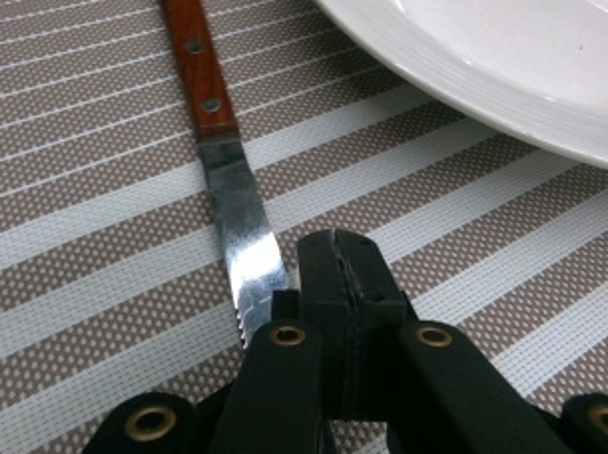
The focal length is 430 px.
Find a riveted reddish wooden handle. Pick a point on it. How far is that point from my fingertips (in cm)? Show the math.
Where the fingertips would meet: at (332, 267), depth ≈ 11.4 cm
Riveted reddish wooden handle: at (212, 108), depth ≈ 13.5 cm
Ahead = object depth - fingertip depth = 13.5 - 11.4 = 2.1 cm
Right of the fingertips ≈ -3.6 cm
Down from the fingertips ≈ -4.8 cm
Total distance = √(ahead² + right² + down²) = √(2.1² + (-3.6)² + (-4.8)²) = 6.4 cm
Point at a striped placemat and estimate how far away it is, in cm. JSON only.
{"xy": [58, 283], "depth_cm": 10.9}
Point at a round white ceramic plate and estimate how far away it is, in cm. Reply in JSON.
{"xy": [585, 74], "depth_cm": 15.5}
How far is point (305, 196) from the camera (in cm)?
12.8
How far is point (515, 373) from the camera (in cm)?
10.7
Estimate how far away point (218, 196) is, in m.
0.12
